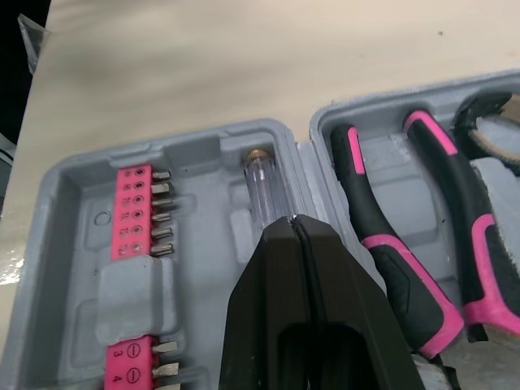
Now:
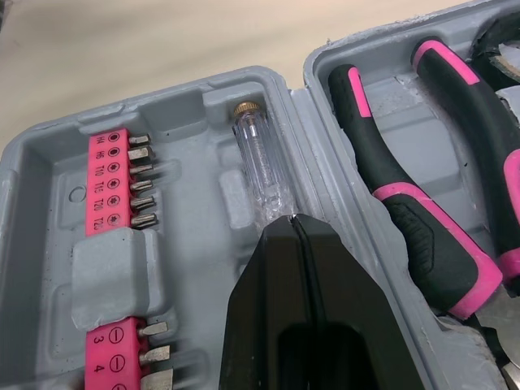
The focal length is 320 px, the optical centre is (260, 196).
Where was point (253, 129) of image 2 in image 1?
[261, 173]
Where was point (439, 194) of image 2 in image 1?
[418, 245]
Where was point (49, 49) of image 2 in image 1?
[82, 80]
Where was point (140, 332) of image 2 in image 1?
[154, 349]
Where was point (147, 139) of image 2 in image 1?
[168, 175]
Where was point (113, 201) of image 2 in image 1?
[136, 230]
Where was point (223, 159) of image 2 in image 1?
[234, 197]
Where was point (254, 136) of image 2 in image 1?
[262, 179]
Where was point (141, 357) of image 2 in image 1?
[154, 372]
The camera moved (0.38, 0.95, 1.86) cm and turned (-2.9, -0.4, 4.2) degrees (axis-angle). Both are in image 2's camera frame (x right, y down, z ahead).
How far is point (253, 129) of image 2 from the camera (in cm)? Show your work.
Match in image 1: (261, 173)
Lens distortion: small
Corrected for the turn = (261, 173) rotated by (2.9, 0.4, -4.2) degrees = (261, 157)
Disparity in y = 157 − 129 = 28 px
Pixels from centre = 157 − 196 = -39 px
Depth = (focal length × move down − pixels from centre × move ahead) / disparity = (320 × 0.95 − (-39) × 1.86) / 28 = (304 − (-72.54)) / 28 = 376.54 / 28 = 13.4 cm
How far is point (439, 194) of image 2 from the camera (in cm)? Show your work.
Match in image 1: (418, 245)
Lens distortion: small
Corrected for the turn = (418, 245) rotated by (2.9, 0.4, -4.2) degrees = (422, 217)
Disparity in y = 217 − 194 = 23 px
Pixels from centre = 217 − 196 = 21 px
Depth = (focal length × move down − pixels from centre × move ahead) / disparity = (320 × 0.95 − 21 × 1.86) / 23 = (304 − 39.06) / 23 = 264.94 / 23 = 11.5 cm
